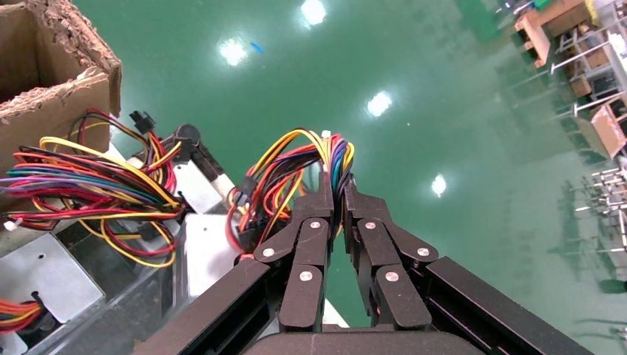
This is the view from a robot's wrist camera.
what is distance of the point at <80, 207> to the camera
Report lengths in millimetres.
249 millimetres from the camera.

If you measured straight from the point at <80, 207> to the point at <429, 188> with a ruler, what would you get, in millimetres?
The distance is about 2065 millimetres.

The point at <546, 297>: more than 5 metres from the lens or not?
no

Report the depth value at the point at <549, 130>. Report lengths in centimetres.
I'd estimate 394.4 centimetres.

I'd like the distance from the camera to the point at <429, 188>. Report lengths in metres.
Its depth is about 2.097 metres.

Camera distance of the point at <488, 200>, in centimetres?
250.0 centimetres, roughly.

